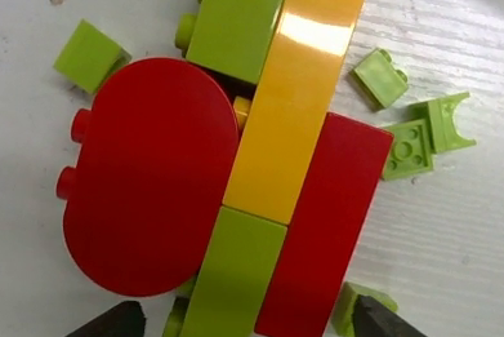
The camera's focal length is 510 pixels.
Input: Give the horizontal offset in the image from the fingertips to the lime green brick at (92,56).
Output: Left by 4.2 centimeters
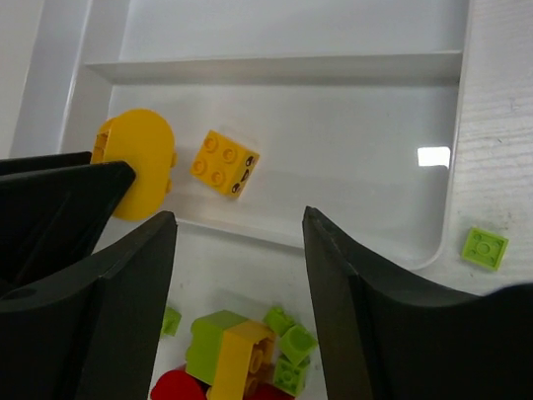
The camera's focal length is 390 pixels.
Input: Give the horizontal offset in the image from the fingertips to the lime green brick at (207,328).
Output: Left by 2.0 centimeters
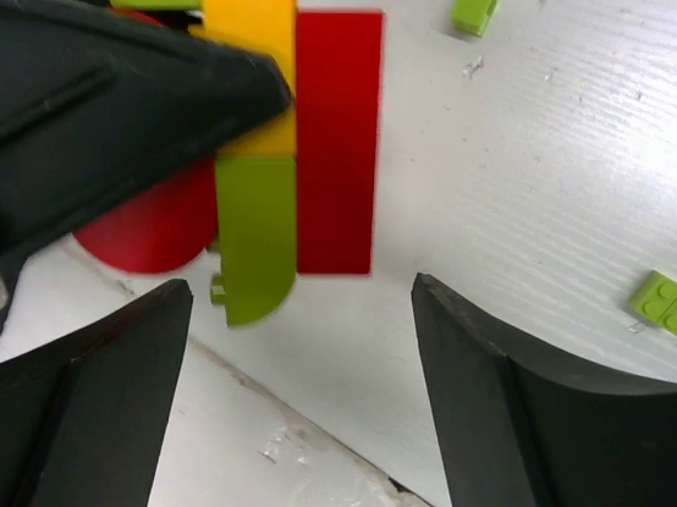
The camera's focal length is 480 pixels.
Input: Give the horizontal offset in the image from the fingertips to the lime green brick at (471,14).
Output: Right by 6.5 centimeters
